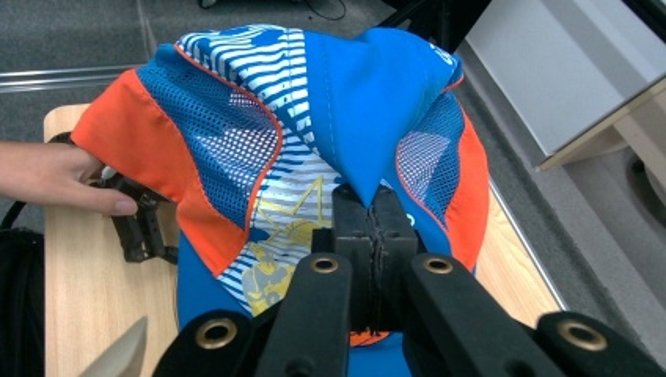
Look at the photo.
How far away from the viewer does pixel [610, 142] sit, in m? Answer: 1.5 meters
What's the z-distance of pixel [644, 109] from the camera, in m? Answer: 1.1 meters
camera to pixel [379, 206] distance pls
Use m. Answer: 0.1 meters
